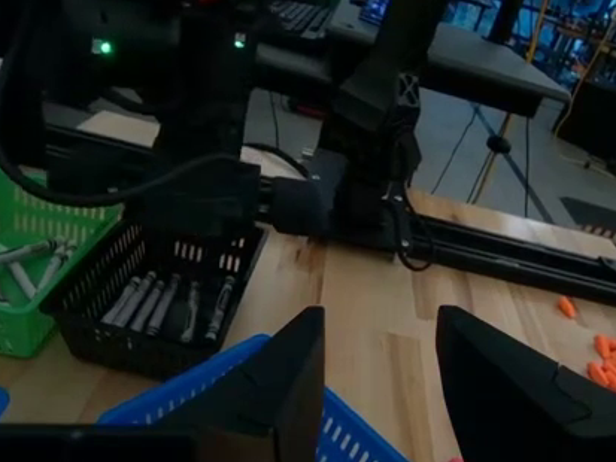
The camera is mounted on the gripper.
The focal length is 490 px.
To line up with the gripper, the grey-white crayon @ column 118, row 304 should be shifted sideways, as seen in the image, to the right.
Shifting the grey-white crayon @ column 118, row 304 onto where the grey crayon @ column 194, row 285 is means going, along the camera's axes, 4.6 cm to the right, 1.1 cm up and 4.2 cm forward.
